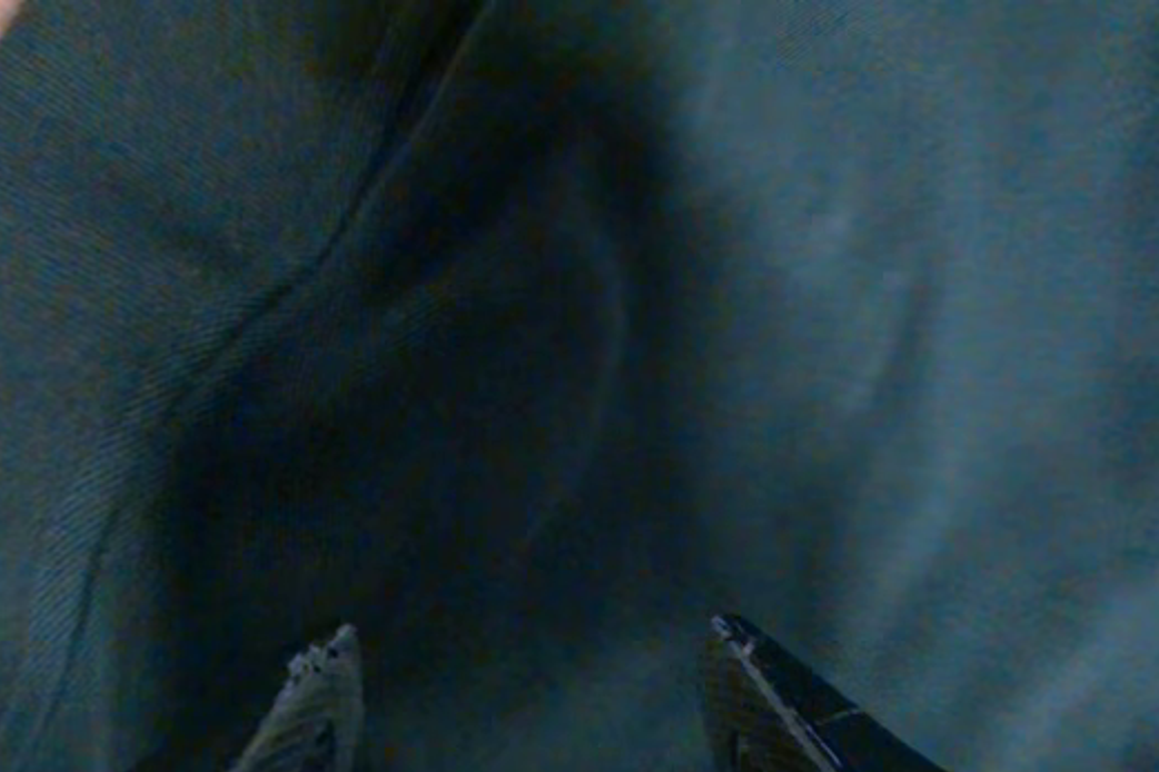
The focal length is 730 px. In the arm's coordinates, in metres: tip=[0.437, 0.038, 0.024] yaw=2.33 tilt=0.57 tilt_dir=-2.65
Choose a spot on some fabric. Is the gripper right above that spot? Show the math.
Fabric: pixel (506, 330)
Where the gripper would land: (498, 610)
Offset right in the image ~ 0.001 m
Offset up in the image ~ 0.049 m
Image right, in the arm's axes = (cos(yaw), sin(yaw)) = (cos(2.33), sin(2.33)) = (-0.688, 0.725)
Image up, in the arm's axes = (-sin(yaw), cos(yaw)) = (-0.725, -0.688)
Move = offset right * image right + offset up * image up = 0.001 * (-0.688, 0.725) + 0.049 * (-0.725, -0.688) = (-0.036, -0.033) m
Goal = tip + move = (0.437, 0.038) + (-0.036, -0.033) = (0.401, 0.005) m
Distance to move = sqrt((-0.036)**2 + (-0.033)**2) = 0.049 m
Lined up (within 0.02 m)? 0.049 >= 0.02, so no
